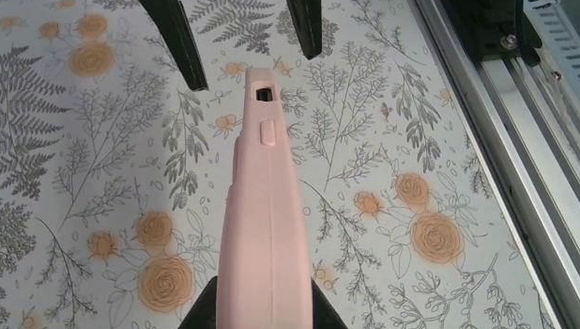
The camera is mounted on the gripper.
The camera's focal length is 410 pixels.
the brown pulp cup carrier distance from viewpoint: No brown pulp cup carrier in this image
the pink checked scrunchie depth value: No pink checked scrunchie in this image
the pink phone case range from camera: 7 cm
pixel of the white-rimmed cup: White-rimmed cup not visible
